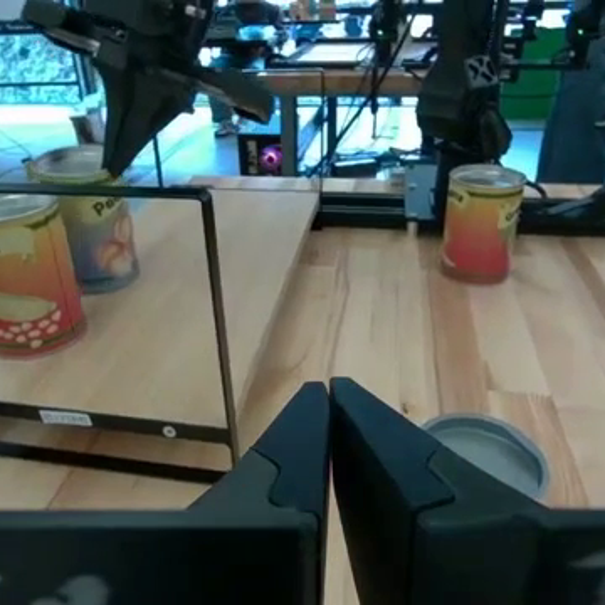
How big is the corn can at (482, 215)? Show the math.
Physical span ≈ 11.1 cm
Edges: (475, 282), (488, 165)
Span in pixels = √((488 − 475)² + (282 − 165)²) = 118 px
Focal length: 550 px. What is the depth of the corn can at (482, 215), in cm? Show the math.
Distance = focal length × physical span ÷ span in pixels = 550 × 11.1 ÷ 118 = 51.7 cm
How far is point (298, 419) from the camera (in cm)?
8.6
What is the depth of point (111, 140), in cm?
39.2
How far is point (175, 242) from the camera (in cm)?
52.9
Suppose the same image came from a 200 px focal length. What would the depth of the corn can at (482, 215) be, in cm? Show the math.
Distance = focal length × physical span ÷ span in pixels = 200 × 11.1 ÷ 118 = 18.8 cm
